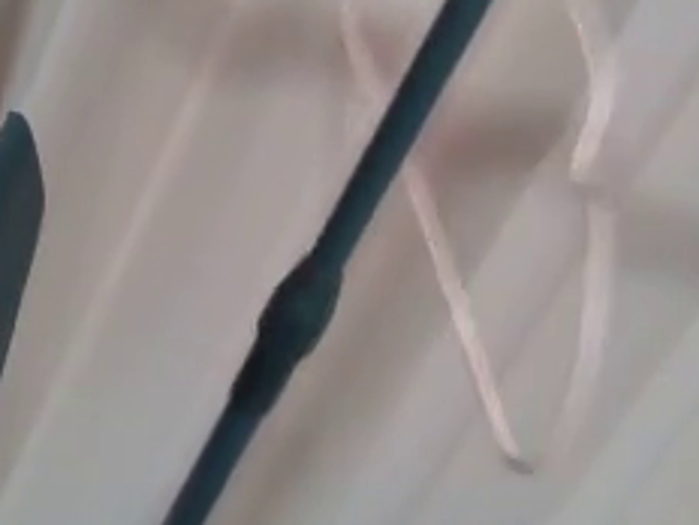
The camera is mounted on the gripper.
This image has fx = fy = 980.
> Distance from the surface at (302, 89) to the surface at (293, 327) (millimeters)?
approx. 239 mm
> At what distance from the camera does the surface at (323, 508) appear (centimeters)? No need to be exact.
approx. 99 cm
